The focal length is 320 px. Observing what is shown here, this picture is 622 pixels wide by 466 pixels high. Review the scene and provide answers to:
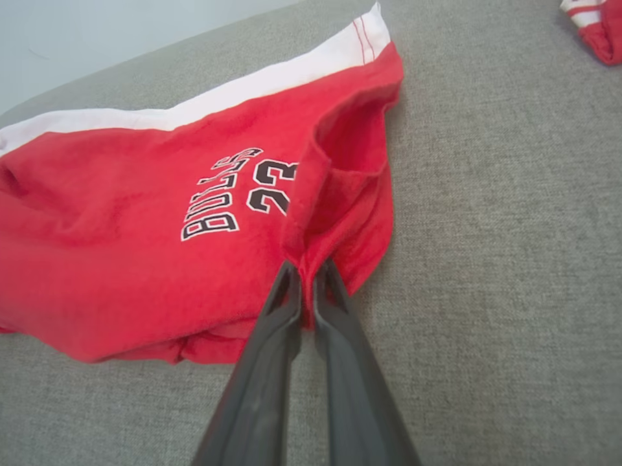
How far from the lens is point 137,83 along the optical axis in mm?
256

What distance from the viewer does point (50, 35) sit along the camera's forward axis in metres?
0.506

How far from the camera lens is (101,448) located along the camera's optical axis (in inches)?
4.51

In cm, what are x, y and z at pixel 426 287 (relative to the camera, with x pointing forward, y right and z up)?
(10.7, 3.9, -1.8)

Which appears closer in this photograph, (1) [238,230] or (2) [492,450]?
(2) [492,450]

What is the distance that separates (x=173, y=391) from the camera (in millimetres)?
116

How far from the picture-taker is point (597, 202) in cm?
10.3

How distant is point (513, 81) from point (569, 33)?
44 mm

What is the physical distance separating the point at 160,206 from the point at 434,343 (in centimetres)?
12.3

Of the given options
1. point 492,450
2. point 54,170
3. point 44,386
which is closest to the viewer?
point 492,450

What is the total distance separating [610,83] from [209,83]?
8.57 inches

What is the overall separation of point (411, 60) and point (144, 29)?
19.28 inches

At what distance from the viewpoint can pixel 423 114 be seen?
5.60 inches

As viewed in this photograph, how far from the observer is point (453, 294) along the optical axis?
10.3cm

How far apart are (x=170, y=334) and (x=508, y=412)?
0.352 ft

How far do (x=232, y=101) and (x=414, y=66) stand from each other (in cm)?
9.7

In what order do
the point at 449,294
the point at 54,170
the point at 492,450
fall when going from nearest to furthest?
the point at 492,450 → the point at 449,294 → the point at 54,170

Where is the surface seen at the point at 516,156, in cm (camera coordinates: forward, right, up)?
(12.0, 7.9, 3.0)

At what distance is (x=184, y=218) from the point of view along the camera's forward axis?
13.2 cm

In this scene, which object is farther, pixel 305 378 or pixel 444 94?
pixel 444 94

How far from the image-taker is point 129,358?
127 mm

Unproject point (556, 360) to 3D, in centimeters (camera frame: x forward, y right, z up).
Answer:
(8.7, 6.9, -3.6)
